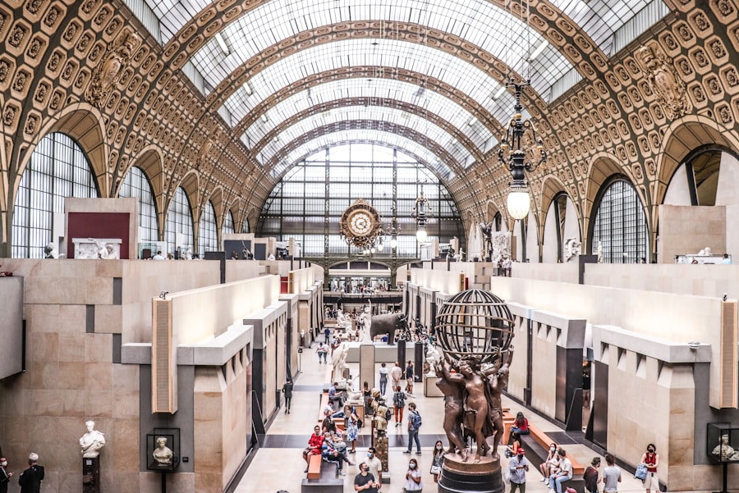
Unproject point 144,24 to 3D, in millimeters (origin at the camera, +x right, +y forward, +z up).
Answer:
(-8897, 25196, 8821)

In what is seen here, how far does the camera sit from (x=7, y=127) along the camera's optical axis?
66.8 feet

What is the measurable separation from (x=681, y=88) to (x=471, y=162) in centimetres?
3168

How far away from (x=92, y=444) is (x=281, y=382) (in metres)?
11.0

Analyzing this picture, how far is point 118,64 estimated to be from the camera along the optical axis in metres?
24.7

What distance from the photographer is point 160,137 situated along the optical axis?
33.4 m

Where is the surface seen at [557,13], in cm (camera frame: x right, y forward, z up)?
(856, 2868, 1064)

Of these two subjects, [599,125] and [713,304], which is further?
[599,125]

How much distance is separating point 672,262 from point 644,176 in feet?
38.3

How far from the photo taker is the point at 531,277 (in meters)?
26.0

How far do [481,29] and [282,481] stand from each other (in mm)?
29506

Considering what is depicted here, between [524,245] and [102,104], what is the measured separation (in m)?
34.5

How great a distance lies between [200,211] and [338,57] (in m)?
14.7

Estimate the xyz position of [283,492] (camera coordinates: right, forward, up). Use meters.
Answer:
(-1.06, 7.91, -3.04)

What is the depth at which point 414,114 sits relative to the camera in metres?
56.3

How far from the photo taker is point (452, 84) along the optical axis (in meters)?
45.4

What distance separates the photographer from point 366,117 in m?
61.8

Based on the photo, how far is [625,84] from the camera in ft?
91.9

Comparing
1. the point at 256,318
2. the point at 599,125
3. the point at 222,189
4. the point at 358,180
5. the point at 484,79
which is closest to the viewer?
the point at 256,318

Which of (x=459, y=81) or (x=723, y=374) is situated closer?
(x=723, y=374)

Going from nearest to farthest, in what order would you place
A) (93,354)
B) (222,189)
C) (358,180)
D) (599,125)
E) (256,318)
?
(93,354)
(256,318)
(599,125)
(222,189)
(358,180)

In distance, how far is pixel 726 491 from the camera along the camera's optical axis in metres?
12.7

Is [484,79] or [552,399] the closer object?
[552,399]
